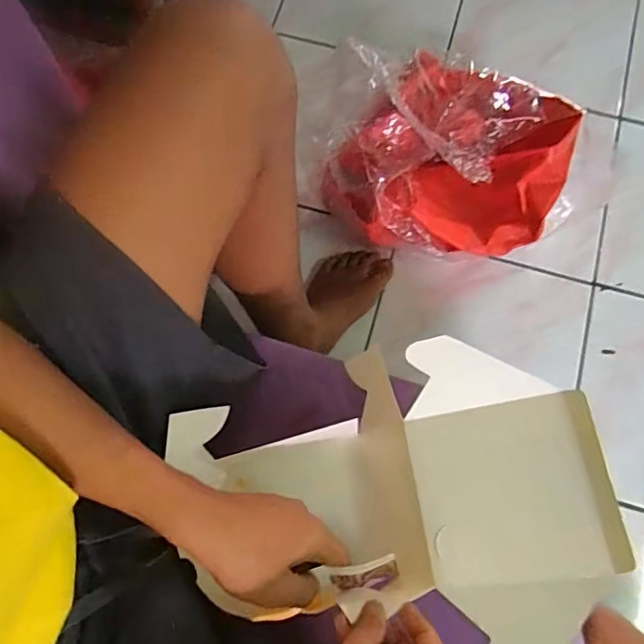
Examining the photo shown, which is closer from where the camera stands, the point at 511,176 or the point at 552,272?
the point at 511,176

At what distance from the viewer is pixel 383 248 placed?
30.09 inches

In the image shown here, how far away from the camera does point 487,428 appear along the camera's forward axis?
0.388 m

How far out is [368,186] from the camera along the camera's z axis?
652mm

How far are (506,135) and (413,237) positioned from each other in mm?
196

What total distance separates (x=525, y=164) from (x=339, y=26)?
476 mm

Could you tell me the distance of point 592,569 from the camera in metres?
0.338

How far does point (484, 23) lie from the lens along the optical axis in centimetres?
91.3

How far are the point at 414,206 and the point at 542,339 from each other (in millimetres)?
292

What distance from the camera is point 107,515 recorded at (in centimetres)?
35.9

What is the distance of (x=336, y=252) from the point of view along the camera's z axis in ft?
2.571

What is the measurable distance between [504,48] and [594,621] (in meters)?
0.864

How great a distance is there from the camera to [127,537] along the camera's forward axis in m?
0.369

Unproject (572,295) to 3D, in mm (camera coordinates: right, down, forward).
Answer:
(365, -39, 762)

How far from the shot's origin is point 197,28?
32.1cm

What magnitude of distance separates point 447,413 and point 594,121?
664mm

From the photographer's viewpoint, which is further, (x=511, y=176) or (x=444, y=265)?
(x=444, y=265)

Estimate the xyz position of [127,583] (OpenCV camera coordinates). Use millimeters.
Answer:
(-133, 178, 356)

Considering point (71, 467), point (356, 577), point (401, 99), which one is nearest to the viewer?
point (71, 467)

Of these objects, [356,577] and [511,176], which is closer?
[356,577]

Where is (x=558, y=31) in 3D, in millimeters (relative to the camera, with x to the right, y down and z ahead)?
(399, -490, 881)

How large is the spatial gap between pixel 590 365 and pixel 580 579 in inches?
18.23

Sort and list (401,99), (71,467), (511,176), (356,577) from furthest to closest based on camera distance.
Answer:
(511,176)
(401,99)
(356,577)
(71,467)
